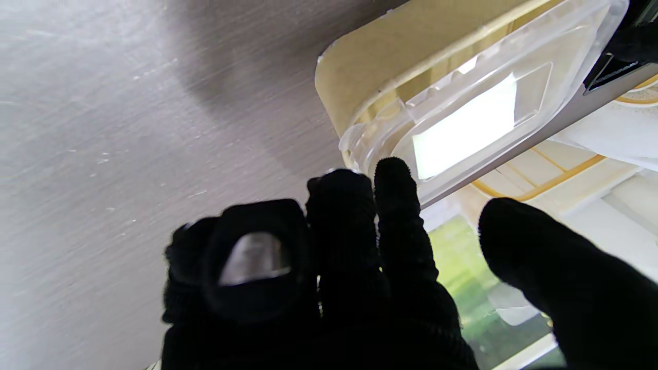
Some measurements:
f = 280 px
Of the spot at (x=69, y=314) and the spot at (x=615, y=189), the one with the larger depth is the spot at (x=615, y=189).
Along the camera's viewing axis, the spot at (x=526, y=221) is ninety-eight millimetres out.
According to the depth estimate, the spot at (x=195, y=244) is eighty-four millimetres from the camera.
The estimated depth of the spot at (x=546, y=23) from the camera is one hundred thirty-one millimetres.
